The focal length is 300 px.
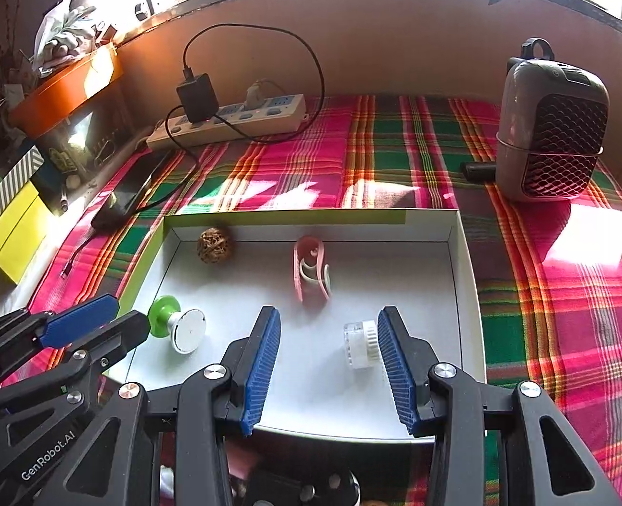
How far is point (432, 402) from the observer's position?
0.227 feet

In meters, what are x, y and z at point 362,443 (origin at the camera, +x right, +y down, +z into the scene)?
(0.027, 0.109, 0.140)

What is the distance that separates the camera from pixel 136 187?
1.089 feet

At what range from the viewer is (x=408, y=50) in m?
0.339

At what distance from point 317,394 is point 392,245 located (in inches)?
4.77

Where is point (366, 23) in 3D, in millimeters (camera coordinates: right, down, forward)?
(75, -325, 321)

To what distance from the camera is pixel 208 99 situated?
0.375m

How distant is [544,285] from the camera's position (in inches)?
6.74

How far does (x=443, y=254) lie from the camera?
0.204 m

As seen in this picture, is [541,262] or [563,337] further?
[541,262]

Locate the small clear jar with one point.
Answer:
[361, 344]

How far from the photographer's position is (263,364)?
9.1 cm

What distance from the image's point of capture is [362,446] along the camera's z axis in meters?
0.139

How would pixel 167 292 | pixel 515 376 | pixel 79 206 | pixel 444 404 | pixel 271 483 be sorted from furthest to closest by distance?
pixel 79 206
pixel 167 292
pixel 515 376
pixel 271 483
pixel 444 404

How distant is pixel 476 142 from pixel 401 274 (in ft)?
0.708

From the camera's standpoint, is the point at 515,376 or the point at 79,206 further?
the point at 79,206

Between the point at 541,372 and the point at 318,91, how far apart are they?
0.467m

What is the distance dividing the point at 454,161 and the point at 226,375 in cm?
29.8
